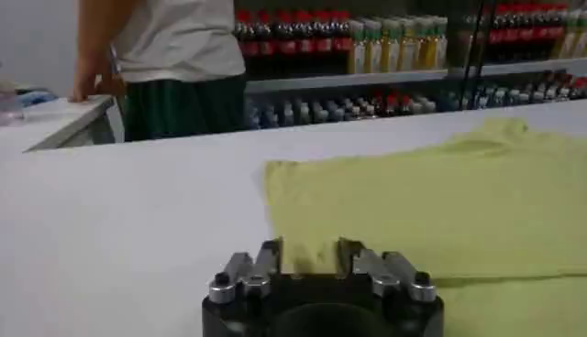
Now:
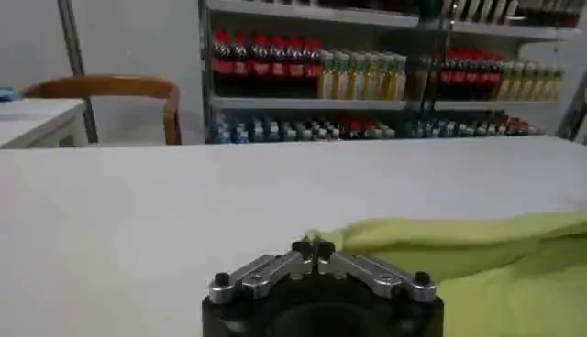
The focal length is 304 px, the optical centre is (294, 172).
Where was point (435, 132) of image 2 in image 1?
[482, 101]
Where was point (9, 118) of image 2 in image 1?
[42, 119]
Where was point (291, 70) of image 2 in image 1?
[318, 46]
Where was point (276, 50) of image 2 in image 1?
[302, 25]
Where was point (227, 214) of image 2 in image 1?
[250, 212]
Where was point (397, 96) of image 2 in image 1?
[438, 64]
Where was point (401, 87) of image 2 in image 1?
[442, 53]
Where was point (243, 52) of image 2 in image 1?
[267, 31]
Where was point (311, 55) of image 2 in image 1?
[340, 27]
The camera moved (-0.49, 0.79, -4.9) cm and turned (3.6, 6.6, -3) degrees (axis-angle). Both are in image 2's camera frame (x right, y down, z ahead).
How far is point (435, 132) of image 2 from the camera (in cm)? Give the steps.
In image 1: (482, 101)
Lens distortion: small
With the camera's turn undone = (482, 101) rotated by (-3.6, -6.6, 3) degrees = (438, 133)
Shift in x = 438 − 435 = 3 px, too small to triangulate
Estimated depth ≈ 155.7 cm
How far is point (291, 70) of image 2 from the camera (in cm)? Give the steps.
In image 1: (318, 46)
Lens distortion: small
With the camera's turn undone = (318, 46) rotated by (-3.6, -6.6, 3) degrees = (289, 69)
Shift in x = 289 − 291 = -2 px, too small to triangulate
Estimated depth ≈ 124.8 cm
